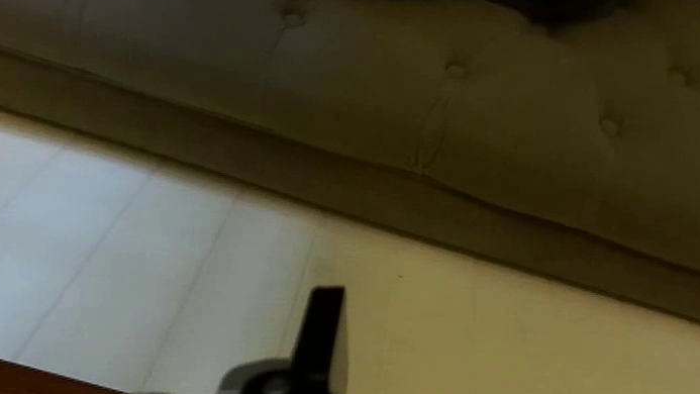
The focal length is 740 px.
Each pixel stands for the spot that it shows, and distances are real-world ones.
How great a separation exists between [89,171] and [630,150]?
1.656 feet

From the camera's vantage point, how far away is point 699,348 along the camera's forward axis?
0.73 metres

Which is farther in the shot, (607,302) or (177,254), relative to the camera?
(607,302)

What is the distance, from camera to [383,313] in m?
0.66

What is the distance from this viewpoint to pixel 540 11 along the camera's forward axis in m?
0.74

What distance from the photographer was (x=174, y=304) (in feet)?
1.97

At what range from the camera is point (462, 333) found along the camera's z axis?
66.5cm

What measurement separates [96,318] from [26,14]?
0.28 meters

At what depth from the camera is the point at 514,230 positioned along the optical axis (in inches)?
28.32

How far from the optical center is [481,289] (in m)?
0.72

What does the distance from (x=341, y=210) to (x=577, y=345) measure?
0.866ft

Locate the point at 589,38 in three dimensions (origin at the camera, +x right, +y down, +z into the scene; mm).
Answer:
(246, -162, 750)

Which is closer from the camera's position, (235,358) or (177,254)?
(235,358)

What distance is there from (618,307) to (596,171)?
0.550ft

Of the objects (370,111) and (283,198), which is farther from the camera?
(283,198)

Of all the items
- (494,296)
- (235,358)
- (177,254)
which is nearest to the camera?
(235,358)

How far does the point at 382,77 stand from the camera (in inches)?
26.62

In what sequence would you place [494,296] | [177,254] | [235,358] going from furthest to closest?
[494,296] → [177,254] → [235,358]

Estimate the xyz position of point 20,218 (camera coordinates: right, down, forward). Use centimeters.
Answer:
(-26.8, 1.9, 63.2)

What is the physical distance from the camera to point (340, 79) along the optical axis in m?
0.67

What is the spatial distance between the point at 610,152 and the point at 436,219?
0.582 feet

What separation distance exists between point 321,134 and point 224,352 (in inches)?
8.66

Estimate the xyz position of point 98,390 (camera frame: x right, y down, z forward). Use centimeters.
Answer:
(-13.6, 10.6, 41.3)
